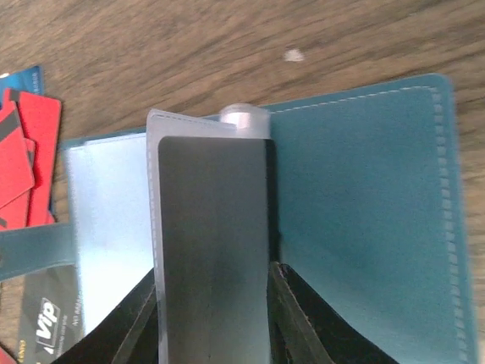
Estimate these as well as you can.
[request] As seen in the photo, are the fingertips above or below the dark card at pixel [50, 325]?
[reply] above
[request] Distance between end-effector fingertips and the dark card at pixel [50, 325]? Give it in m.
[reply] 0.150 m
